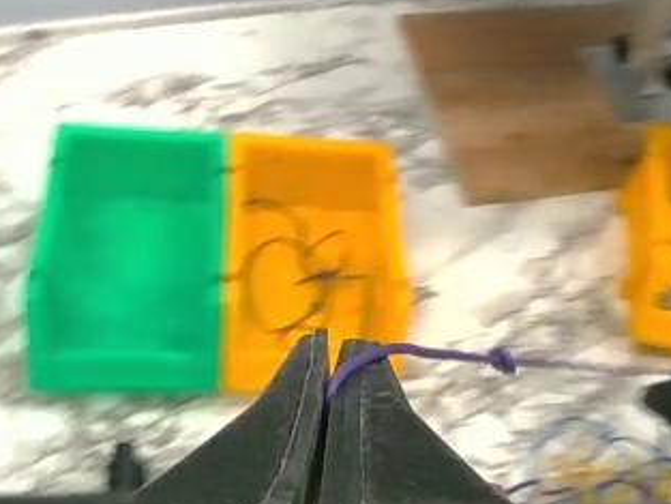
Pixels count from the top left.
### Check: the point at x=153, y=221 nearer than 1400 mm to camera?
yes

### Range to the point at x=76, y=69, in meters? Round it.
The range from the camera to the point at x=76, y=69 is 0.73 m.

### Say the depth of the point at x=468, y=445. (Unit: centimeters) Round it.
From the viewpoint of this photo, the point at x=468, y=445 is 59 cm away.

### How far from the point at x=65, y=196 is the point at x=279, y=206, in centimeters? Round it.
The segment joining the point at x=279, y=206 and the point at x=65, y=196 has a length of 16 cm.

